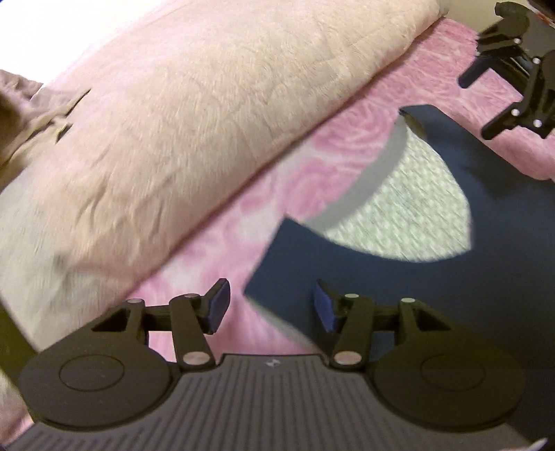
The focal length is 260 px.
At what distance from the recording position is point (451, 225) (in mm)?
196

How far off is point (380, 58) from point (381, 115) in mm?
95

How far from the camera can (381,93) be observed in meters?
0.29

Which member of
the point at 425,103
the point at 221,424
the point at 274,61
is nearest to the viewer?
the point at 221,424

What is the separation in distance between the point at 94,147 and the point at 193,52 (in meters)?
0.12

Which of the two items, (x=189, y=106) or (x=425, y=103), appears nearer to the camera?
(x=189, y=106)

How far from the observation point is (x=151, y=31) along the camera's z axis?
248 mm

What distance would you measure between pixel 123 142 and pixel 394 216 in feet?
0.75

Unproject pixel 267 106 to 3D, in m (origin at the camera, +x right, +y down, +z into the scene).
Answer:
(-0.008, -0.104, 0.212)

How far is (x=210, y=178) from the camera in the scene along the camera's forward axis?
198mm

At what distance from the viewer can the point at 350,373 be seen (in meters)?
0.05

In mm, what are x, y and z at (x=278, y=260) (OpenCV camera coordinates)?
(2, 28, 200)

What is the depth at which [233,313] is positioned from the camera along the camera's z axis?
18.4 centimetres

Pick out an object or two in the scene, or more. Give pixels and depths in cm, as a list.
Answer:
- pink bedspread [277, 180]: 23.6 cm

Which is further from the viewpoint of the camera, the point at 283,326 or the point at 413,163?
the point at 413,163

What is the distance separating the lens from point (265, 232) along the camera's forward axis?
0.697ft

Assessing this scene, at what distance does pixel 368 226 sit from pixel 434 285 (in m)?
0.07

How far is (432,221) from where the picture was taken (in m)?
0.20
